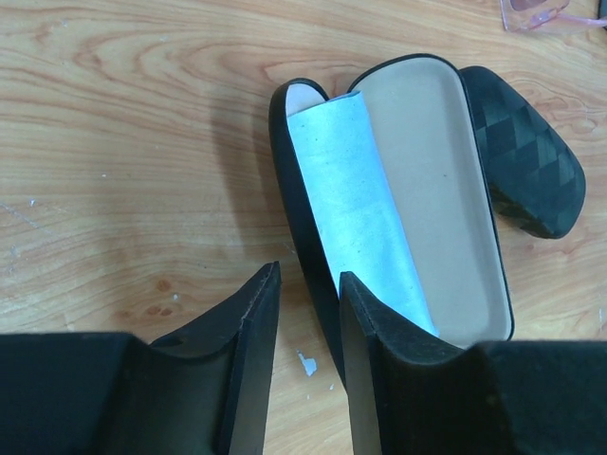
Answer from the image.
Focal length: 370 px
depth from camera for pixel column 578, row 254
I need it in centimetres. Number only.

33.5

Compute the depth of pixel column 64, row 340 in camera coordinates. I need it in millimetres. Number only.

34

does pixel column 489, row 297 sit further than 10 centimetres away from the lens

yes

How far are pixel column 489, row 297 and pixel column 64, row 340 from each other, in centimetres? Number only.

21.2

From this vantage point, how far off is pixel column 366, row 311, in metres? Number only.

0.098

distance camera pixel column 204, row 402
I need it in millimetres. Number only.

55

